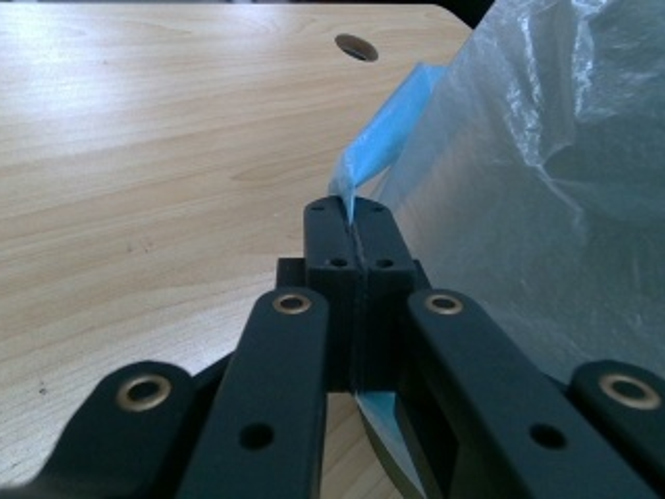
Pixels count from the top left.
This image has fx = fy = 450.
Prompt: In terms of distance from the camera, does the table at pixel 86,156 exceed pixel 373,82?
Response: no

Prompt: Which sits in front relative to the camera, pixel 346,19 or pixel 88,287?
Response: pixel 88,287

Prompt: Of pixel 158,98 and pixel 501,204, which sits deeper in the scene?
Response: pixel 158,98

